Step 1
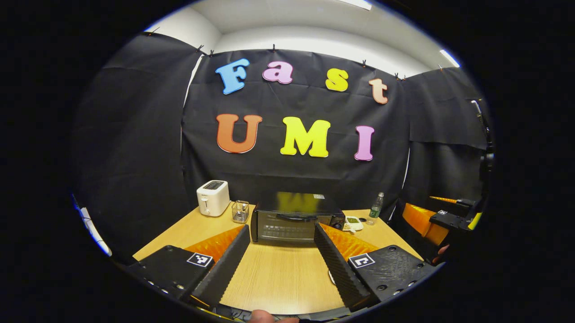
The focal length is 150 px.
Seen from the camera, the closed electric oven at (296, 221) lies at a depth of 42.0 cm.
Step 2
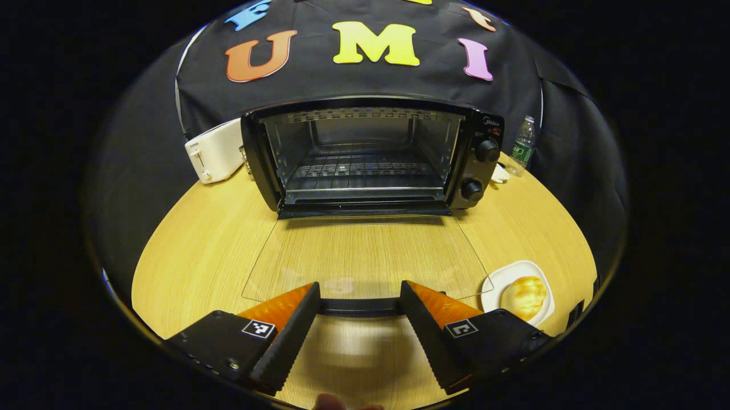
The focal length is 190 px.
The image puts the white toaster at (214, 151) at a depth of 30.4 cm.
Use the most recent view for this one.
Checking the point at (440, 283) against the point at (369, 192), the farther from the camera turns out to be the point at (369, 192).
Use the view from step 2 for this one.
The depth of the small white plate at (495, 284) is 16.2 cm.
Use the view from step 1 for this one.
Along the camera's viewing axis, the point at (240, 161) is 87.5 cm out.
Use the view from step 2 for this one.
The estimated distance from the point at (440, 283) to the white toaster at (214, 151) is 53.0 cm.
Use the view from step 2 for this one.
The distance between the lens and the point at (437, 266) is 19.8 cm.
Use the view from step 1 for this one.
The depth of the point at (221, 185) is 67.7 cm.
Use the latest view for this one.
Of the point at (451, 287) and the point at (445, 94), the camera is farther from the point at (445, 94).
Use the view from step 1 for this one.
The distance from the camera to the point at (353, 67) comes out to 81.1 cm.
